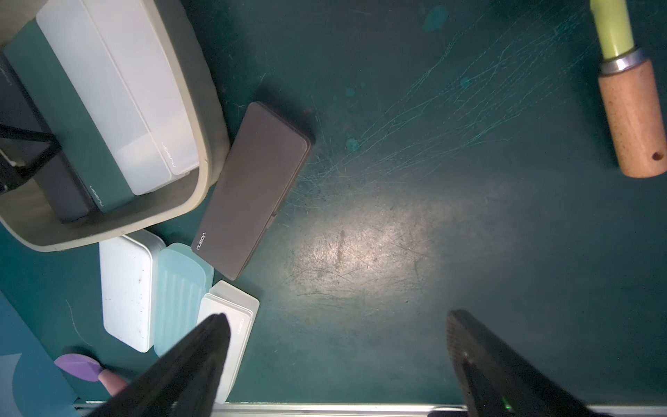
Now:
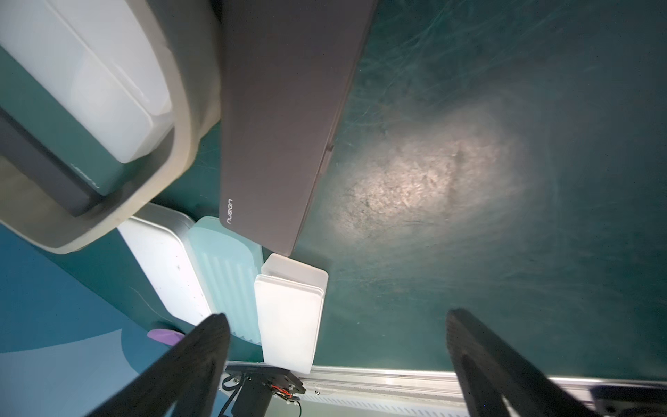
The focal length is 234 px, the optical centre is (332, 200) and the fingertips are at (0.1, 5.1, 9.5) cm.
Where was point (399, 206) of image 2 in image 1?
[311, 257]
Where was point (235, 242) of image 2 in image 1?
[195, 265]
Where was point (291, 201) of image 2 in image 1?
[244, 241]
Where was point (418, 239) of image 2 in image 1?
[320, 281]
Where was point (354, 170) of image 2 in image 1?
[287, 229]
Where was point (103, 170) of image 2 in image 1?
[115, 195]
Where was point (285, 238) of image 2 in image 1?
[235, 264]
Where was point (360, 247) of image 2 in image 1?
[284, 282]
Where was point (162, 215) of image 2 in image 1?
[143, 236]
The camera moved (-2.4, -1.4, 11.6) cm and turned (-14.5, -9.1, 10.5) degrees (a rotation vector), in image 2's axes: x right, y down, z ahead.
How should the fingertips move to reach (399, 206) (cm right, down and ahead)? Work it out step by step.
Match in image 1: (311, 257)
Lens distortion: small
Corrected for the turn = (311, 257) rotated by (14.5, 9.1, -10.5) degrees = (353, 196)
Parallax in x = 353 - 399 = -46 px
Pixels from centre = 353 - 332 = 21 px
Depth = (focal length * move right - pixels from centre * move ahead) / parallax = (234 * (-2.4) - 21 * 11.6) / (-46) = (-561.6 - 243.6) / (-46) = -805.2 / (-46) = 17.5 cm
Right of the camera = (x - centre x) * depth / focal length = (399 - 332) * 17.5 / 234 = 5.0 cm
Down from the camera = (y - centre y) * depth / focal length = (206 - 200) * 17.5 / 234 = 0.4 cm
Offset = (right, down, depth) - fingertips = (5.0, 0.4, 17.5) - (0.1, 5.1, 9.5) = (4.9, -4.7, 8.0) cm
Between the fingers? no
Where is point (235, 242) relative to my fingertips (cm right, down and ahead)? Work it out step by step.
Match in image 1: (195, 265)
Lens distortion: small, but non-square pixels can throw off triangulation
Depth ~ 21.9 cm
Right of the camera ~ -9.1 cm
Down from the camera ~ 3.7 cm
Offset = (right, down, depth) - fingertips = (-9.1, 3.7, 21.9) - (0.1, 5.1, 9.5) = (-9.2, -1.4, 12.4) cm
Between the fingers? no
